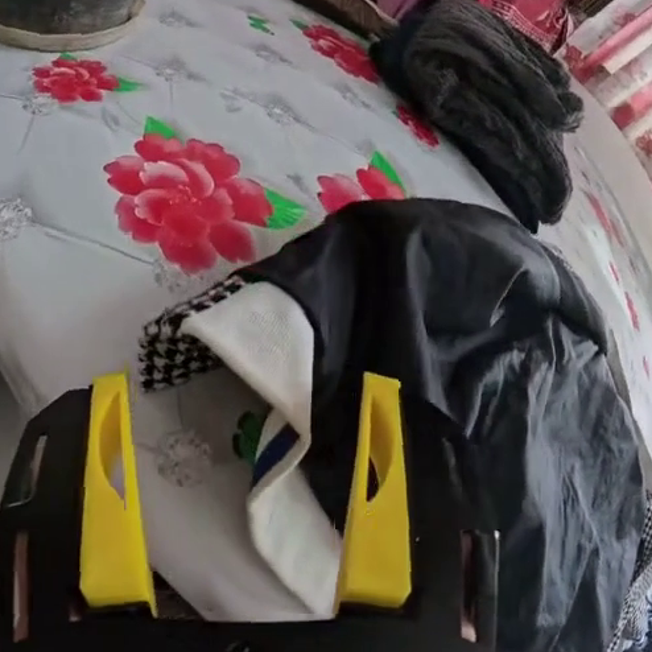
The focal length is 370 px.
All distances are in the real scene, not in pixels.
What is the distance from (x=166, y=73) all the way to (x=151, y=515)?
362 millimetres

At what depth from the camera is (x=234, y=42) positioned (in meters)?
0.350

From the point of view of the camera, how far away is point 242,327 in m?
0.145

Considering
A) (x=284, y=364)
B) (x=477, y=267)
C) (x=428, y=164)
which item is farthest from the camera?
(x=428, y=164)

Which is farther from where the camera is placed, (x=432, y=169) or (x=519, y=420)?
(x=432, y=169)

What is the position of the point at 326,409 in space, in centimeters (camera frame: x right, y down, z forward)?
(0.1, 4.3, 19.2)

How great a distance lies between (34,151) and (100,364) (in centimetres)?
16.4

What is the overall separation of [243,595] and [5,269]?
238 millimetres

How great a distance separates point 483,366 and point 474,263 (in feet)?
0.254

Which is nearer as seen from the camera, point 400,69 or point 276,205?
point 276,205

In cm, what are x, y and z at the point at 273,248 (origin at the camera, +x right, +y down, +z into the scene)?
(-3.7, -5.7, 26.9)

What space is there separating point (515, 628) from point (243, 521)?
0.765 feet

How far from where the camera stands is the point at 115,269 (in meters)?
0.196

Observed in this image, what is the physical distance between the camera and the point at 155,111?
0.257m

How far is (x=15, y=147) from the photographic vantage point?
0.594 ft

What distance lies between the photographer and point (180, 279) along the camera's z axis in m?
0.217

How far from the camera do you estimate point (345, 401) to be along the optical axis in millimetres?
195

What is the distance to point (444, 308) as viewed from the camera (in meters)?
0.238

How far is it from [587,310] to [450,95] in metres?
0.323

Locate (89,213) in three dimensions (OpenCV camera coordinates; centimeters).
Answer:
(-14.5, -7.6, 19.7)

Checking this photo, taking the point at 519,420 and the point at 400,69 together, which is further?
the point at 400,69

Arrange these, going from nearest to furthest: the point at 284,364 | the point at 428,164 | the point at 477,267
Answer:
1. the point at 284,364
2. the point at 477,267
3. the point at 428,164

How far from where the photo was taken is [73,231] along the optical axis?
18.8 cm
